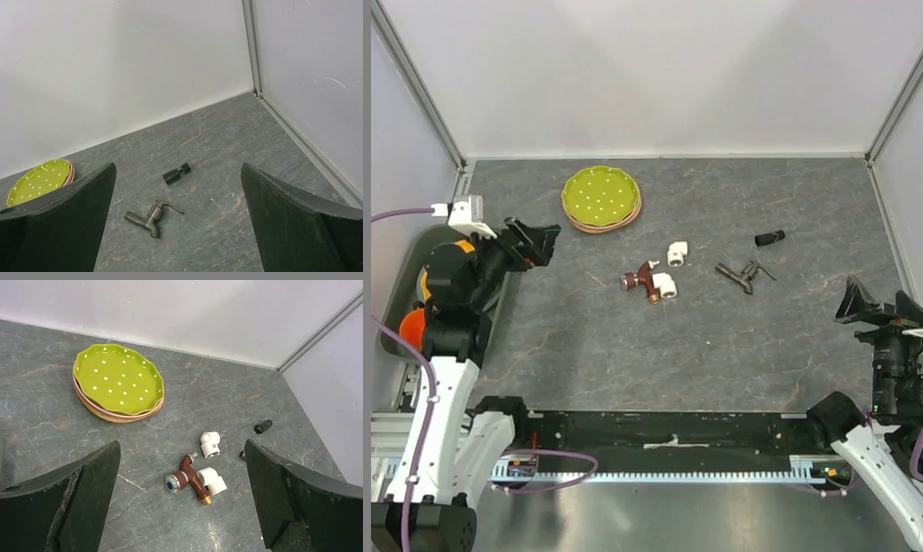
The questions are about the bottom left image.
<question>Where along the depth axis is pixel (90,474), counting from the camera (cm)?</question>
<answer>10.2 centimetres.</answer>
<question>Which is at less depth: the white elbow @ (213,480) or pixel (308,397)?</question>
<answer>The white elbow @ (213,480).</answer>
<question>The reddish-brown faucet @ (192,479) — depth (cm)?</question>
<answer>44.9 centimetres.</answer>
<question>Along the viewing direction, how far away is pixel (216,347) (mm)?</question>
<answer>775 millimetres.</answer>
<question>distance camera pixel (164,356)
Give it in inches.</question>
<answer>25.9 inches.</answer>
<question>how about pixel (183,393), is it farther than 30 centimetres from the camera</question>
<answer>Yes.</answer>
